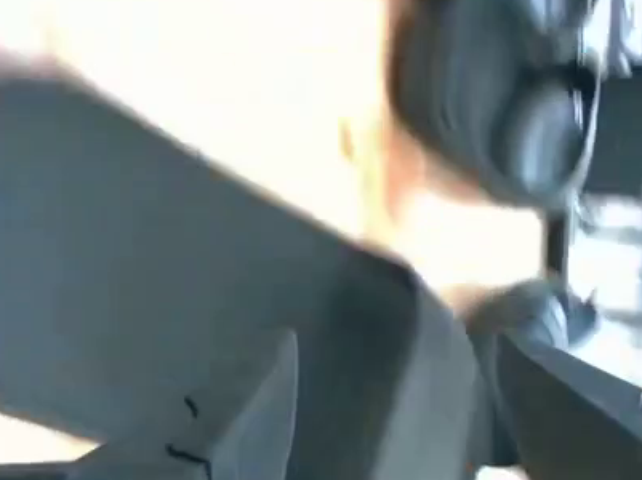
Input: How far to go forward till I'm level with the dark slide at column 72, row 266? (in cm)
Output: 3.5cm
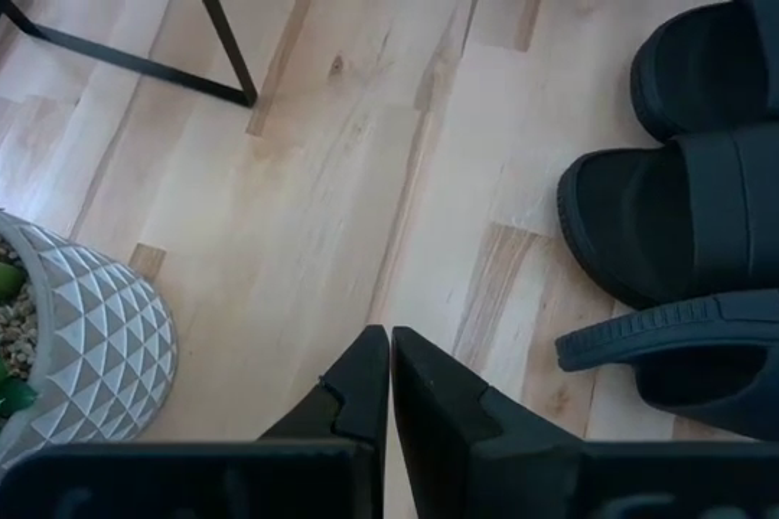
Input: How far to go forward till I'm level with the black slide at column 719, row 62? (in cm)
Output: 21.0cm
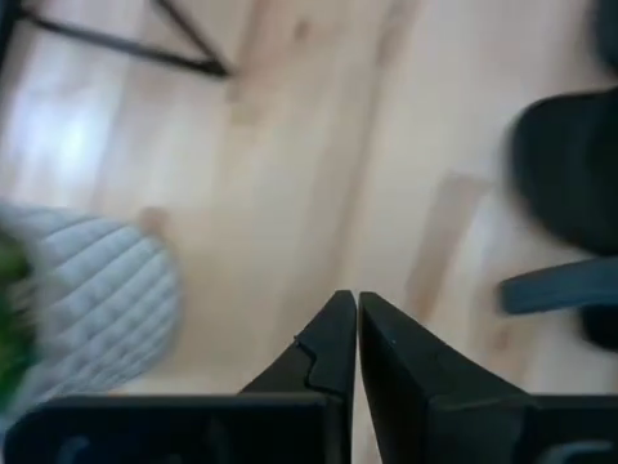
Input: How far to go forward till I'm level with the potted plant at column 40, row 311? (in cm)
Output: 9.1cm
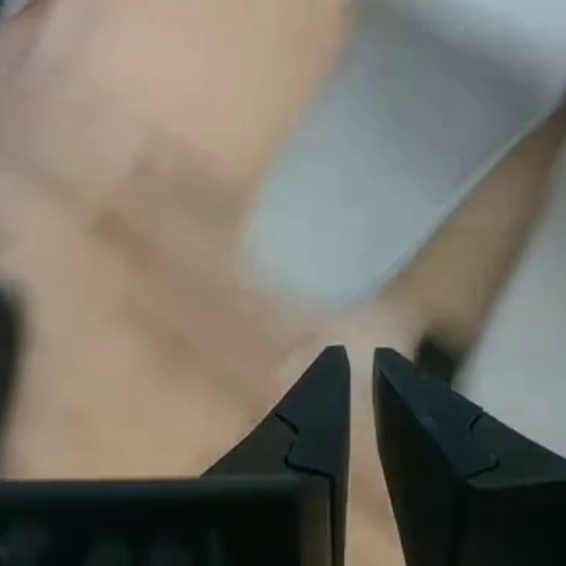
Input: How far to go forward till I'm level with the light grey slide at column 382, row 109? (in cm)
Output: 29.4cm
